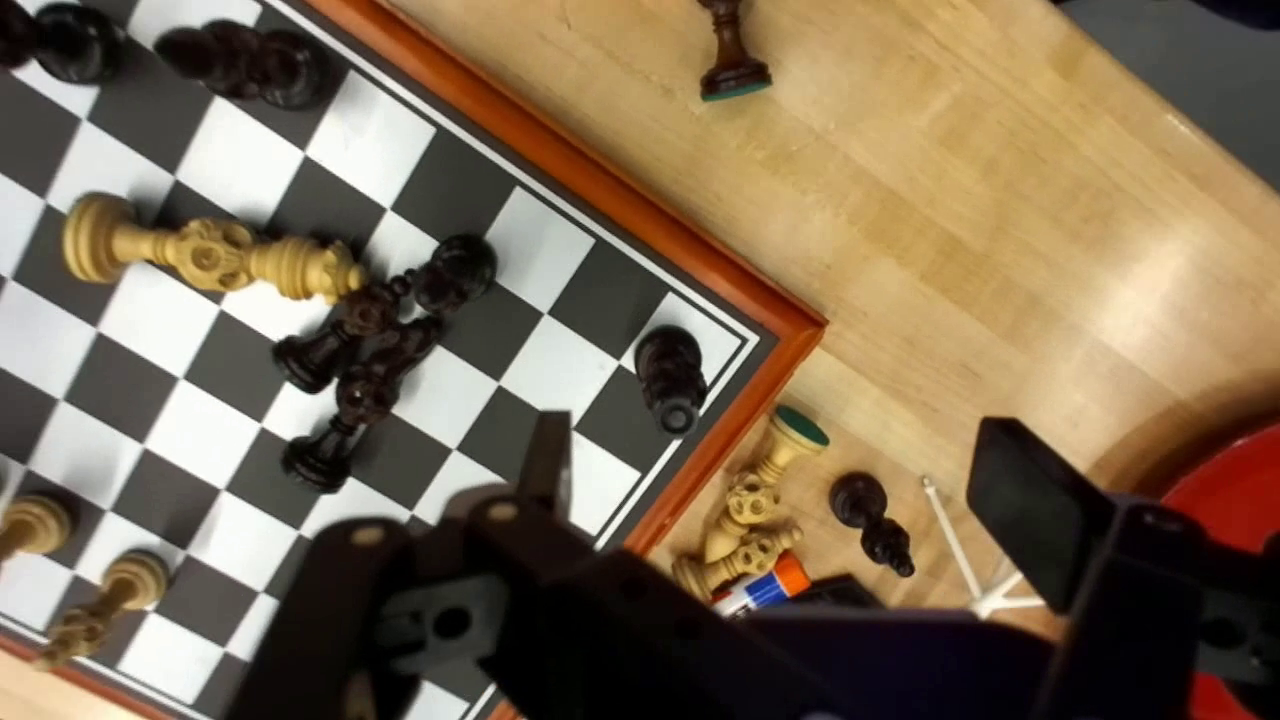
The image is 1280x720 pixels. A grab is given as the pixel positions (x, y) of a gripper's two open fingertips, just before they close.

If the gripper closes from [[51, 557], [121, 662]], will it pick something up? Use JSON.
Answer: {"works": true}

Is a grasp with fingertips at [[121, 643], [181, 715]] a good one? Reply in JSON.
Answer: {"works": false, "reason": "misses"}

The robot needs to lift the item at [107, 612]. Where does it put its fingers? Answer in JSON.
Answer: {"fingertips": [[90, 568], [127, 640]]}

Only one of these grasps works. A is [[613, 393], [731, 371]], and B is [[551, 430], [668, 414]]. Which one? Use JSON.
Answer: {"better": "A", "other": "finger_hits_object"}

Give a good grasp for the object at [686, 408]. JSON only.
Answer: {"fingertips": [[616, 397], [729, 378]]}

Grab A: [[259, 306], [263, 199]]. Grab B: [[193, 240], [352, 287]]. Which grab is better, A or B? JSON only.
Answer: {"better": "A", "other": "too_narrow"}

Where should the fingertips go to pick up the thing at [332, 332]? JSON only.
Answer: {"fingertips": [[254, 352], [380, 238]]}

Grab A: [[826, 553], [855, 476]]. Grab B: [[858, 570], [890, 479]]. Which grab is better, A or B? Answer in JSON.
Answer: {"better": "B", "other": "slips"}

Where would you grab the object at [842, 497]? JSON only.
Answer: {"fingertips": [[858, 561], [891, 487]]}

